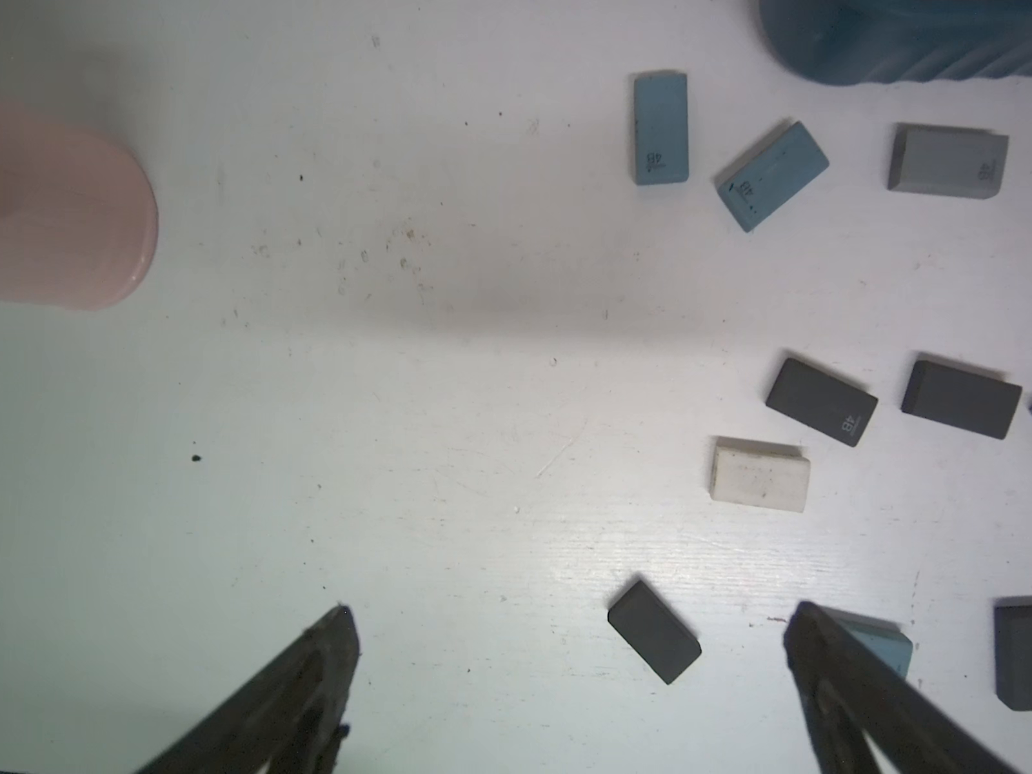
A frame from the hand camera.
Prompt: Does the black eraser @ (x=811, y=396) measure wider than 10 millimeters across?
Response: Yes.

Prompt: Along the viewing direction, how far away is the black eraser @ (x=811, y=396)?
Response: 8.3 inches.

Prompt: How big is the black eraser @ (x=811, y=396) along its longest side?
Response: 1.8 inches.

